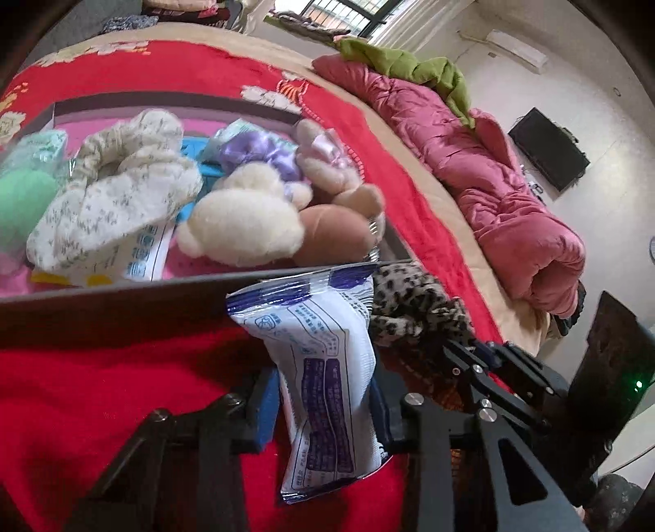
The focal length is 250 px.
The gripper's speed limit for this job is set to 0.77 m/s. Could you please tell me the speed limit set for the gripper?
0.77 m/s
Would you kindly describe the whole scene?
In a room with a pale floor, a black gripper holds a small printed packet beside a tray with a pink interior, which contains soft toys, scrunched fabric and other small items. The tray rests on a red and beige floral cloth, with a leopard-print item next to it. Pink and green bedding lies in the background, near a dark flat object on the floor.
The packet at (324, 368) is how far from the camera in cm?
9.3 cm.
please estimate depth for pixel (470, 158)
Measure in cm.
60.4 cm.
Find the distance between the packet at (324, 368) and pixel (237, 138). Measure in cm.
14.1 cm.
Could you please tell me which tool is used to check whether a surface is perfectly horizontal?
A spirit level
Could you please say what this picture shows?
A black gripper holds a white and purple packet in front of a shallow tray of soft toys and other small items on a red patterned cloth.
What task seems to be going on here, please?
Picking or placing a packet
